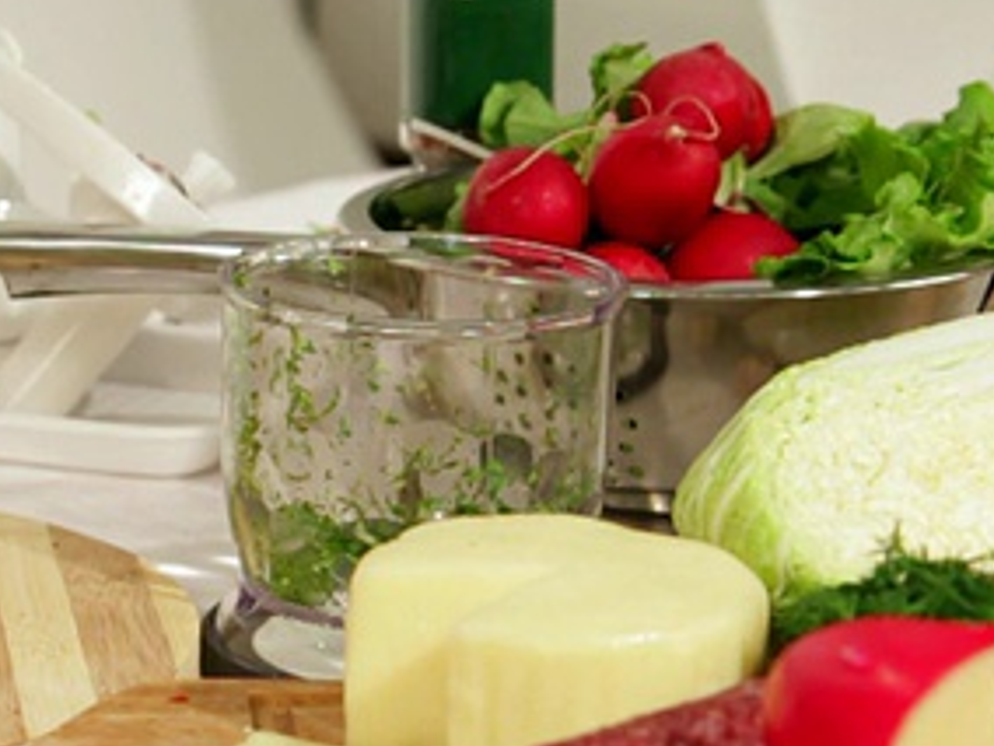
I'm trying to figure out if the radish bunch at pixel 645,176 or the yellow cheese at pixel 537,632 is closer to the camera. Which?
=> the yellow cheese
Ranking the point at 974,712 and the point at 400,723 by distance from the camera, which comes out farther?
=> the point at 400,723
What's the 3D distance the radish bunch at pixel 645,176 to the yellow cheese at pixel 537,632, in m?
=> 0.39 meters
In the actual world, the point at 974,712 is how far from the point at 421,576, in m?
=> 0.21 meters
